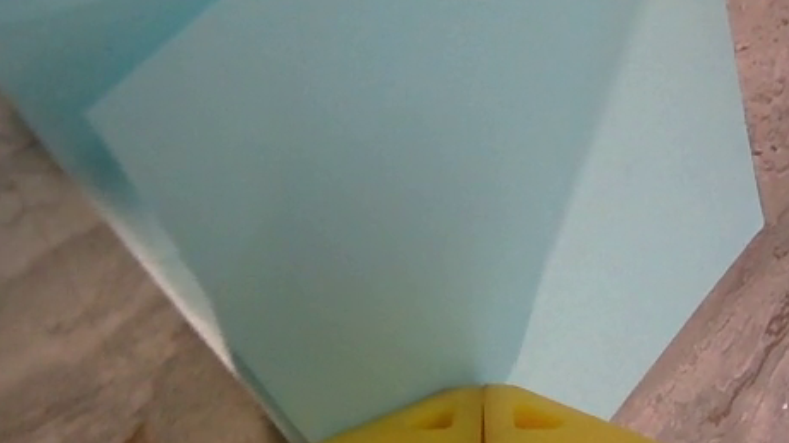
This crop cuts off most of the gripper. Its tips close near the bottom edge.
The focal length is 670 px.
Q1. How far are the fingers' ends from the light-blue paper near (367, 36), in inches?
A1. 2

